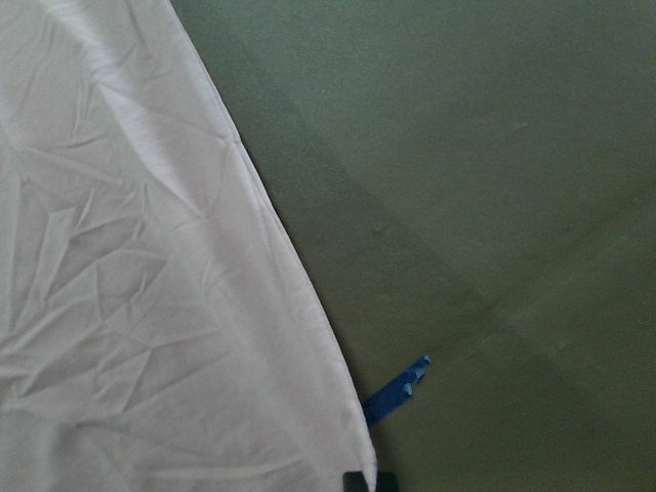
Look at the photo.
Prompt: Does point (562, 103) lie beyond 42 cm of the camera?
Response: no

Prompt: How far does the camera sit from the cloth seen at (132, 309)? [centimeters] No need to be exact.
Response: 22

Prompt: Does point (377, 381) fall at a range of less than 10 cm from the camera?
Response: no

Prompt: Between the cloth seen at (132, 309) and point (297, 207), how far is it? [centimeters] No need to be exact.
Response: 9

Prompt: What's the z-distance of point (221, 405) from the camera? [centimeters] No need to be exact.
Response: 21

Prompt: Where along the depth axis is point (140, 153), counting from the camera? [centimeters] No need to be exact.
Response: 22

